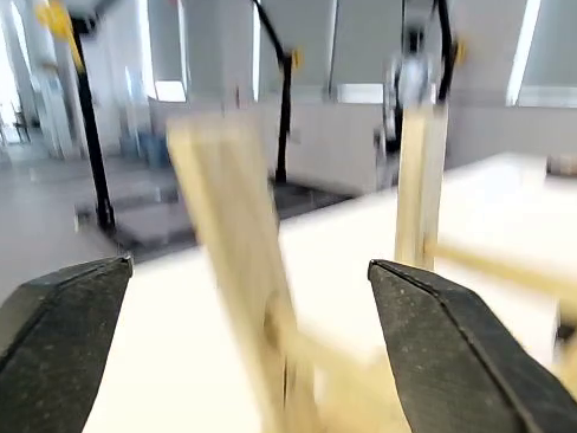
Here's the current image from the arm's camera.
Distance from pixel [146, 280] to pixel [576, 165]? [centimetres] ~118.2 centimetres
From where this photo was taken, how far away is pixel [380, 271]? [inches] ~3.8 inches
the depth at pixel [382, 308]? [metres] ~0.093 metres
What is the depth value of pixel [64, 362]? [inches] ~2.5 inches
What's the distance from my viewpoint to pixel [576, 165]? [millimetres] ~1078 millimetres
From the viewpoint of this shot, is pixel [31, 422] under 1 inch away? no
